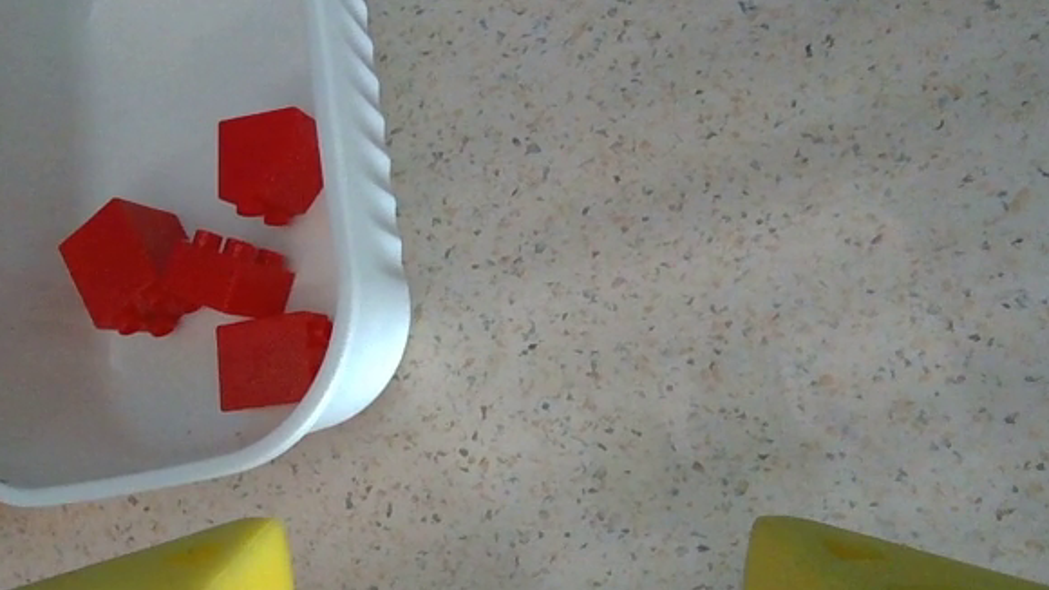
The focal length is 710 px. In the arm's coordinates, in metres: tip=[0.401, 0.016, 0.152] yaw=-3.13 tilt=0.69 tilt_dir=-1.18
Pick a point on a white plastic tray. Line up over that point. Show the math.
White plastic tray: pixel (369, 210)
Going straight down, the gripper lands at: (643, 469)
Gap right in the picture ≈ -0.075 m
Gap up in the picture ≈ 0.080 m
Picture right, in the arm's axes = (cos(yaw), sin(yaw)) = (cos(-3.13), sin(-3.13)) = (-1.000, -0.012)
Picture up, in the arm's axes = (-sin(yaw), cos(yaw)) = (0.012, -1.000)
Move = gap right * picture right + gap up * picture up = -0.075 * (-1.000, -0.012) + 0.080 * (0.012, -1.000) = (0.076, -0.079) m
New position = tip + move = (0.401, 0.016) + (0.076, -0.079) = (0.477, -0.063) m
Length of the move = sqrt(0.076^2 + (-0.079)^2) = 0.110 m
Lined up before the move (within 0.02 m)? 0.110 >= 0.02, so no
